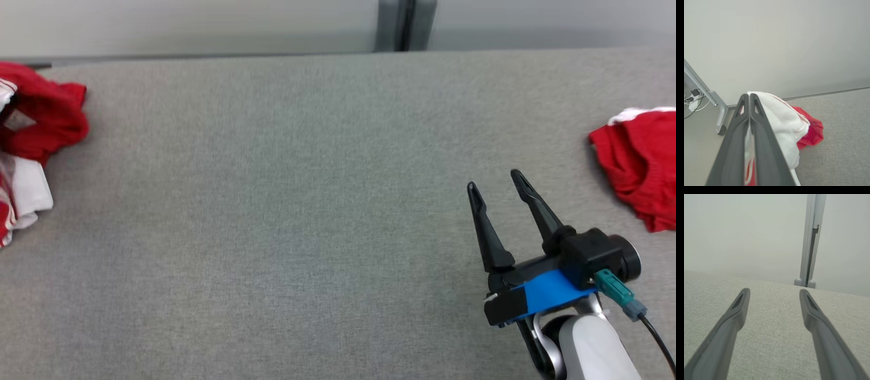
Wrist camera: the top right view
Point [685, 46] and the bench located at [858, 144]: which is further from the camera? point [685, 46]
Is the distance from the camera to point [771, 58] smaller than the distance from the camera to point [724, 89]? yes
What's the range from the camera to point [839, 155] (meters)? 0.262 m
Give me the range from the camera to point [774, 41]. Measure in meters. 0.504 m
